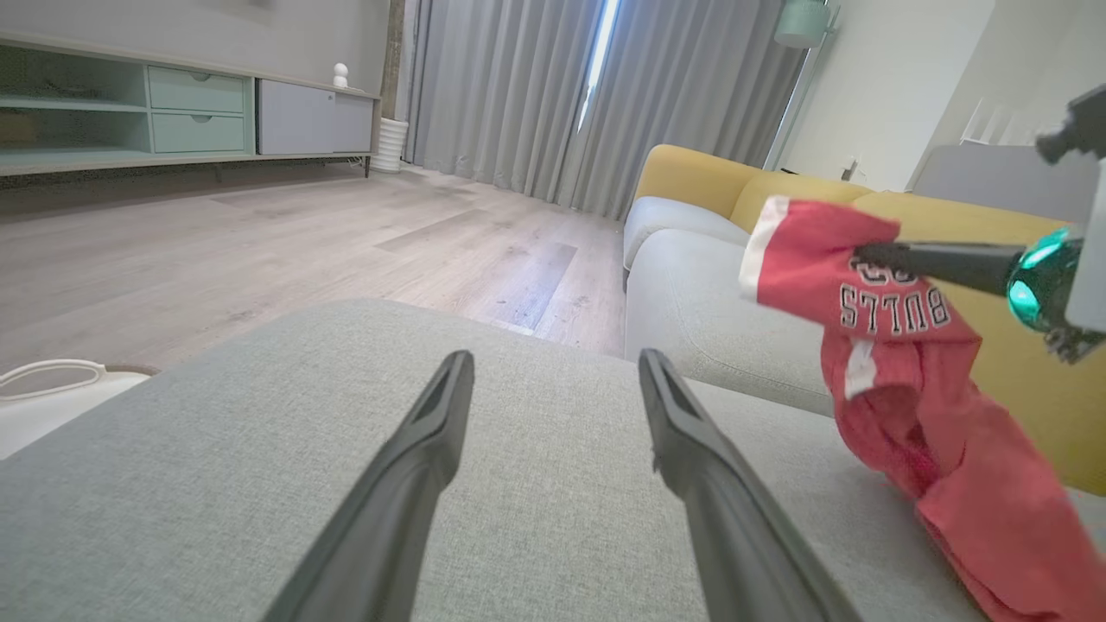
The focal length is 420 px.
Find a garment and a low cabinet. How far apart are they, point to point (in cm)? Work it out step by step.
Garment: pixel (899, 345), depth ≈ 25.0 cm
Low cabinet: pixel (199, 113), depth ≈ 152.1 cm
Offset in the image plane ≈ 173.7 cm
Depth offset = 152.1 - 25.0 = 127.1 cm
Distance = √(offset in the image plane² + depth offset²) = √(173.7² + 127.1²) = 215.2 cm
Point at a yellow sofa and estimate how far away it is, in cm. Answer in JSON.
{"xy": [690, 178], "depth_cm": 261.6}
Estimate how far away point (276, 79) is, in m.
1.789
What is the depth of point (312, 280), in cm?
125.0
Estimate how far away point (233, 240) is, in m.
1.368
